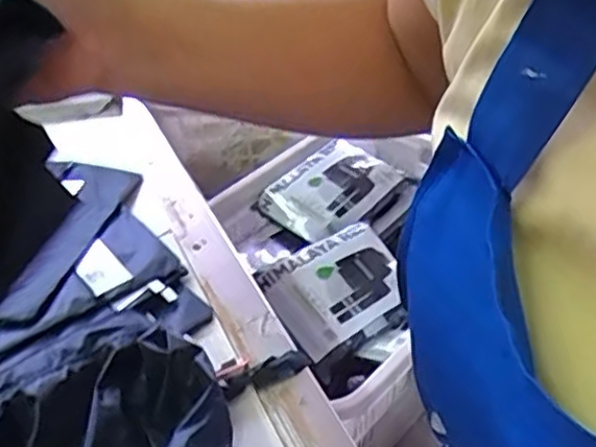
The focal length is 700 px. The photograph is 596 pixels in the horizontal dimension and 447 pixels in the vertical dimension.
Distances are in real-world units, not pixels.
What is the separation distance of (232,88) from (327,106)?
0.068m

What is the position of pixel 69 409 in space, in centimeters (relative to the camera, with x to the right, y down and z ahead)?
(-17.4, 14.1, 53.3)

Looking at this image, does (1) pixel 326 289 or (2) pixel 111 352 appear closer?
(2) pixel 111 352

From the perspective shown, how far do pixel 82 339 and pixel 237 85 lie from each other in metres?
0.274

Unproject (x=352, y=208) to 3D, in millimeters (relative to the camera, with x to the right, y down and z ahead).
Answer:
(130, -36, 1689)

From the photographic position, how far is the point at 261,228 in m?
1.737

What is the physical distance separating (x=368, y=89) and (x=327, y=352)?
997 mm

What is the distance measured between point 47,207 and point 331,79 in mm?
201

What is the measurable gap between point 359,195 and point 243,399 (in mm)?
1170

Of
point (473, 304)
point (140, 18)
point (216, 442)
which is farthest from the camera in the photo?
point (216, 442)

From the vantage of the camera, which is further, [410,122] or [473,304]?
[410,122]

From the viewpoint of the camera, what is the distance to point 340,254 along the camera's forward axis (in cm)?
155.3

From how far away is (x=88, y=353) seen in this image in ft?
1.851

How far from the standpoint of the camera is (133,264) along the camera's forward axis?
71.1 cm

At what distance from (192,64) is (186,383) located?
0.258 m

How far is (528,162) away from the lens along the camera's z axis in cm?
21.7

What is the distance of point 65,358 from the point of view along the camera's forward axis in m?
0.556

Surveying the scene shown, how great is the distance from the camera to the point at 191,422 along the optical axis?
501 millimetres

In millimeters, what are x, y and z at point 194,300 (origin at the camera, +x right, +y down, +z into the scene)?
(-99, 74, 677)

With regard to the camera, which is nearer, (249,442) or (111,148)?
(249,442)

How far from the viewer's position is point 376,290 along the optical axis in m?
1.492

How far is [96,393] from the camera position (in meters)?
0.529

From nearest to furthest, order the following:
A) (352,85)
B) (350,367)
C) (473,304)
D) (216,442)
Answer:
(473,304) < (352,85) < (216,442) < (350,367)
